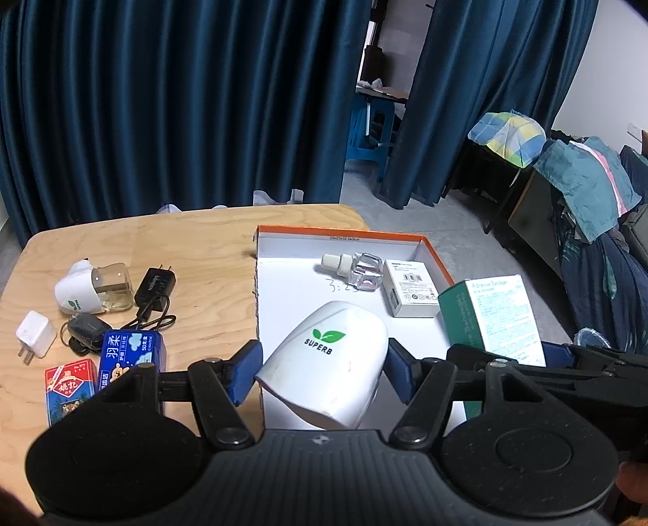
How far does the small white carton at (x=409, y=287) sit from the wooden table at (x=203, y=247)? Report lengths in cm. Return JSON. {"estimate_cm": 27.6}
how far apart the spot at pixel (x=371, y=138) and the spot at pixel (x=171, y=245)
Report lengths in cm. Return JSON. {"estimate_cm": 141.7}
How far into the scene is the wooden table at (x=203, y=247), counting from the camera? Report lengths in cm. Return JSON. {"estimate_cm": 38.9}
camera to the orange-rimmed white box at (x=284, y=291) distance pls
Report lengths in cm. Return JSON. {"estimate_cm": 35.5}
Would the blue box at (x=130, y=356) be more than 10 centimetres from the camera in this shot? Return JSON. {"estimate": true}
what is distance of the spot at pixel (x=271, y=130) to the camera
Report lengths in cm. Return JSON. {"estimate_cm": 102.1}
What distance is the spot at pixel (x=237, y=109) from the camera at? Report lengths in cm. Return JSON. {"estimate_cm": 84.3}
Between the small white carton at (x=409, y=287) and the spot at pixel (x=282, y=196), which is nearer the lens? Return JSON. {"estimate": "small white carton at (x=409, y=287)"}
